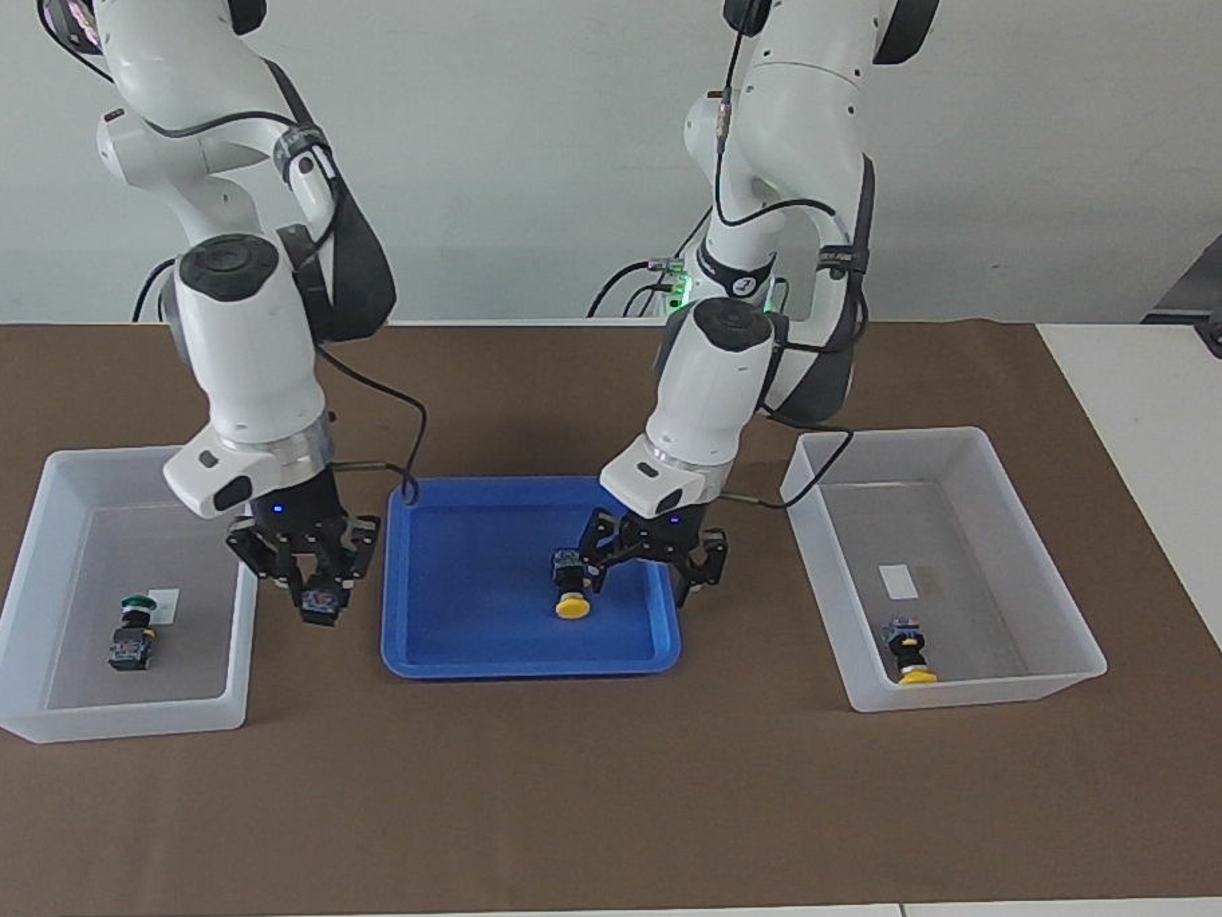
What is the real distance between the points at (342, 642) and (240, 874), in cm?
25.4
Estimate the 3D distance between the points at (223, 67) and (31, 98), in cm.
117.5
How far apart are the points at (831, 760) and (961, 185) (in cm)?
151.3
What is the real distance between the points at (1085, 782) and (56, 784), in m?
1.071
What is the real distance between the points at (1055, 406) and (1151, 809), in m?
0.565
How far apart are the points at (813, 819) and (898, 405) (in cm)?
61.1
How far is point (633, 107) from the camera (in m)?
1.645
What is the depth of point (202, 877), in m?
0.791
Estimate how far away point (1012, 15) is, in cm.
153.0
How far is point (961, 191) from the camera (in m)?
1.838
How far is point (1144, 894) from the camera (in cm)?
81.1
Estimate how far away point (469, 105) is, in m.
1.624
